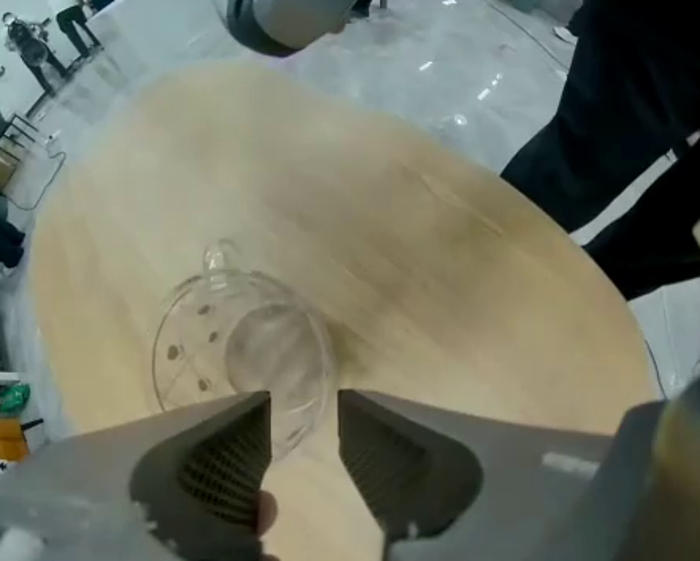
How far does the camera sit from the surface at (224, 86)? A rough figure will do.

25 cm

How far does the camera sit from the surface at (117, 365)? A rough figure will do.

16 cm

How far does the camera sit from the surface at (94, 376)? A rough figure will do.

15 cm

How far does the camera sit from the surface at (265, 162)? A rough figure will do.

21 cm

